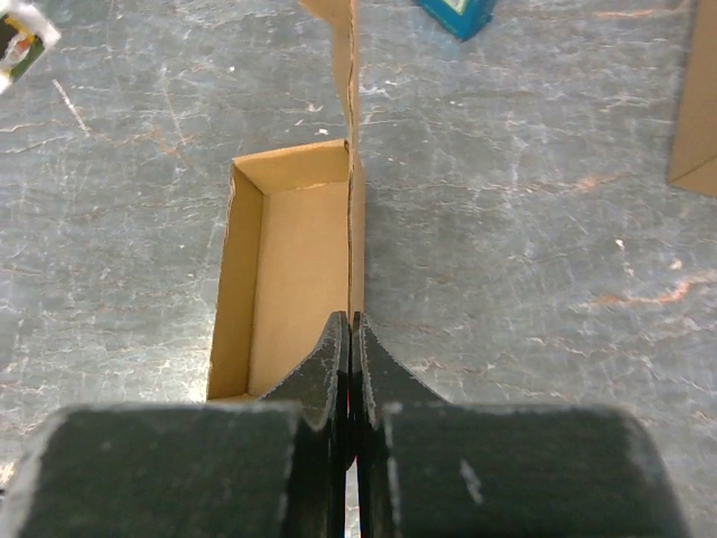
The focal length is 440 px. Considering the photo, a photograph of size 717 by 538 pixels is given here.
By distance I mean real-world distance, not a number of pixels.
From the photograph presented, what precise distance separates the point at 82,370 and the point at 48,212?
14.1 cm

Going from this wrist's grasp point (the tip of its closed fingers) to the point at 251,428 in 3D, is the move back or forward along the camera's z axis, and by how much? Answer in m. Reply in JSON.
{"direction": "back", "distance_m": 0.116}

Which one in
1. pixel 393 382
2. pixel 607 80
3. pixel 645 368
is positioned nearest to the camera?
pixel 393 382

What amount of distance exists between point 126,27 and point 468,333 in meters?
0.42

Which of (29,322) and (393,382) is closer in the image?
(393,382)

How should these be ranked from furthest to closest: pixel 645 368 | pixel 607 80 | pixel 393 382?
pixel 607 80 > pixel 645 368 > pixel 393 382

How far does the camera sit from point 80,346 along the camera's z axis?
35.1 centimetres

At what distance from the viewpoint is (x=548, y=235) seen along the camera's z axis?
36.2 centimetres

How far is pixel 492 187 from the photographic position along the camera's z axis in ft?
1.22

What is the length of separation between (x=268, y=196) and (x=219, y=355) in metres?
0.14

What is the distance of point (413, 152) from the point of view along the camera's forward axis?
1.241ft

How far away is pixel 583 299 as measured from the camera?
1.151 feet

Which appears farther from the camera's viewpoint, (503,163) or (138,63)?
(138,63)

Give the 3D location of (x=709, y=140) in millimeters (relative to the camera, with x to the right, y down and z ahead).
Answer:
(266, -97, 326)

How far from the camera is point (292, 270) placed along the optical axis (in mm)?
340

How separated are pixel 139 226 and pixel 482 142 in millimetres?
303

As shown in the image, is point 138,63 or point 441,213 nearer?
point 441,213

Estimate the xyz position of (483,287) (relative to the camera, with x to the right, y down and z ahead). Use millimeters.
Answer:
(103, 14, 354)

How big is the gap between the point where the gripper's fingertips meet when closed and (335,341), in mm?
33

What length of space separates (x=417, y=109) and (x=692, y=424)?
334 millimetres

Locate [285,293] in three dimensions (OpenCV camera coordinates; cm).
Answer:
(-5.5, 1.8, 33.6)

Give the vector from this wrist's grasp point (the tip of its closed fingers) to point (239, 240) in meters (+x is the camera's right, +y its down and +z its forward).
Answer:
(-0.085, -0.040, 0.176)

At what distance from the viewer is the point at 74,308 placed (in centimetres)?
35.7

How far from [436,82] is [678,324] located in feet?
0.94

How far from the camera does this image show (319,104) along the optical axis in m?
0.39

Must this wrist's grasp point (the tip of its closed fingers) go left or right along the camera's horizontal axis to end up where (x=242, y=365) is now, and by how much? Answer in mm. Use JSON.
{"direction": "left", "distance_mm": 81}

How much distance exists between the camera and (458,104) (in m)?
0.39
